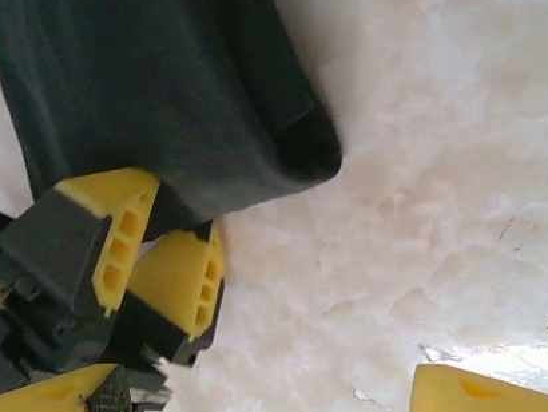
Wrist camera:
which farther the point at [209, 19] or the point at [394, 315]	point at [394, 315]
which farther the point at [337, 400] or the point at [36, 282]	point at [337, 400]
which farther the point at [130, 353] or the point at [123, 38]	point at [130, 353]
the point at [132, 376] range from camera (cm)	22
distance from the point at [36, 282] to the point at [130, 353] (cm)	6
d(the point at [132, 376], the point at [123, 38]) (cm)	14
